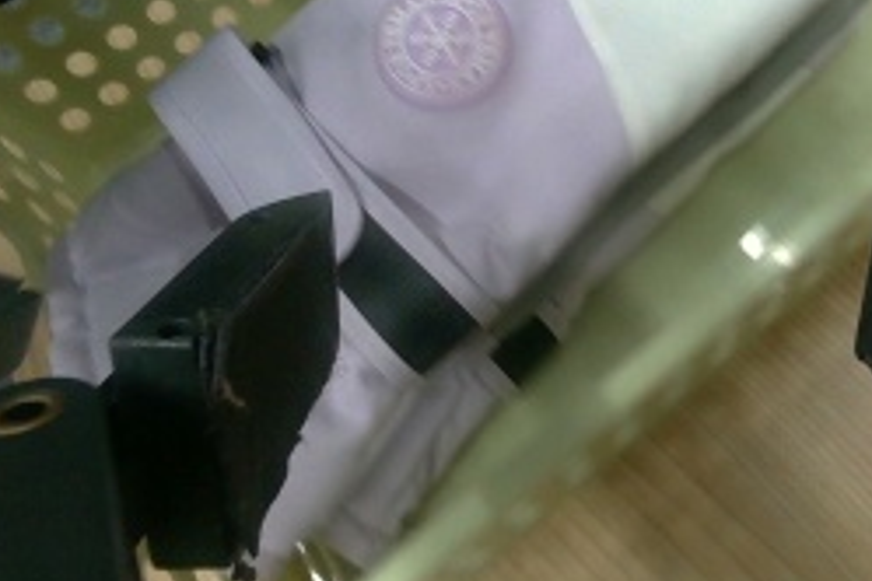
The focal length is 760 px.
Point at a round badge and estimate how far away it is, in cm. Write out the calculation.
Location: (446, 29)
Edge pixels: (379, 42), (509, 42)
Span in pixels = 509 - 379 = 130 px
True span: about 3.0 cm
Distance = focal length * true span / span in pixels = 760 * 3.0 / 130 = 17.5 cm
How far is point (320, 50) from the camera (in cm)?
18.1
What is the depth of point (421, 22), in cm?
17.3
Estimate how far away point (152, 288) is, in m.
0.178
